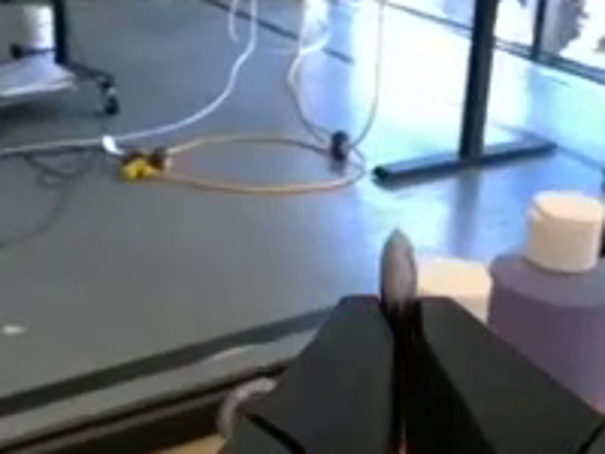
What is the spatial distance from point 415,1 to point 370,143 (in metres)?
1.463

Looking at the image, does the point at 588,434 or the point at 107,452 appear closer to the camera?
the point at 588,434

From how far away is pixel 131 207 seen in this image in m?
2.775

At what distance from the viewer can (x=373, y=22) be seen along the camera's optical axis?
4.760m

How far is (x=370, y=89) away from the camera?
3.924m

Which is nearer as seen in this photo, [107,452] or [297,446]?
[297,446]

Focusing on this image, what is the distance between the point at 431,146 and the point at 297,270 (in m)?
1.047

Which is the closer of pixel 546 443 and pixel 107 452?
pixel 546 443

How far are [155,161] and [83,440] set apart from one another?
2654mm

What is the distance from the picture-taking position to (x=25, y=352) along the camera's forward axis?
81.87 inches

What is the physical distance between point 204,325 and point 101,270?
0.366 m

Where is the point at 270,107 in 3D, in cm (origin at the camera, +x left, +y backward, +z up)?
(12.0, -363.6, 44.8)

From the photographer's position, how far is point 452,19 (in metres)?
4.392

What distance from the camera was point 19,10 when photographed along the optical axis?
154.44 inches

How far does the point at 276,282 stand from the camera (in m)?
2.424

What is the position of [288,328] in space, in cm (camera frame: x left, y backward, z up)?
(3.2, -223.0, -22.6)

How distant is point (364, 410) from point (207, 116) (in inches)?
137.49

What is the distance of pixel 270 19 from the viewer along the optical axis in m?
4.888

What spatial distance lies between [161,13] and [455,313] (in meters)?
4.944

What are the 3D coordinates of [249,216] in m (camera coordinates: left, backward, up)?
(0.149, -2.753, 0.032)

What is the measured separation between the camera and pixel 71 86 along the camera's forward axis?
10.916 ft
